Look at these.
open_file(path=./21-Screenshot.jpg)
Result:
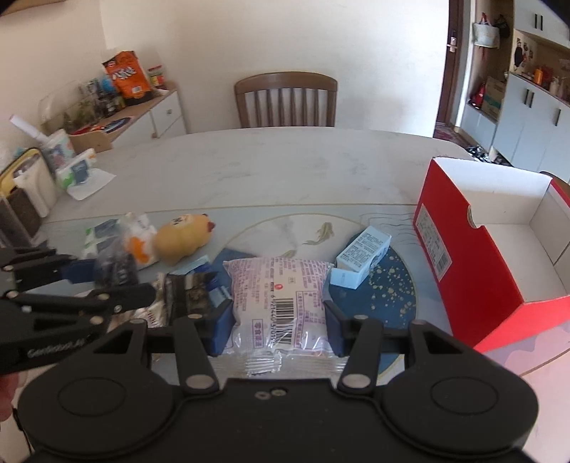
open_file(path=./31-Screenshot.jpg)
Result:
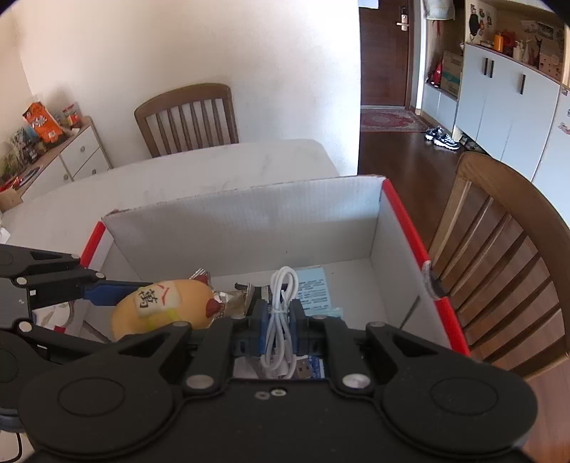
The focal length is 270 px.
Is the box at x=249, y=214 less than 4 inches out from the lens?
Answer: no
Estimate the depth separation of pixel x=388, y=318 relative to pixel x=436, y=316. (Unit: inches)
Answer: 3.8
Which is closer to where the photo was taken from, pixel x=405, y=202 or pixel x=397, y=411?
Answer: pixel x=397, y=411
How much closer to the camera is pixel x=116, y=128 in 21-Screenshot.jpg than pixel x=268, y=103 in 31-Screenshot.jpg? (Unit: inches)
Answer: 14.0
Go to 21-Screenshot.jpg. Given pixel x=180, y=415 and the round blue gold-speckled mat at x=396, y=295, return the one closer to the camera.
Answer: pixel x=180, y=415
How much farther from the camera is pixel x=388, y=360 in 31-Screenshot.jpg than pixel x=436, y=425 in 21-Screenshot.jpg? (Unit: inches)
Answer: 1.2
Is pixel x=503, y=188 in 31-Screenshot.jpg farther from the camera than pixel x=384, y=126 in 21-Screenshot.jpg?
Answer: no
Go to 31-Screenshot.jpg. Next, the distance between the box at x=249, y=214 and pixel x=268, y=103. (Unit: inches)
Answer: 39.9
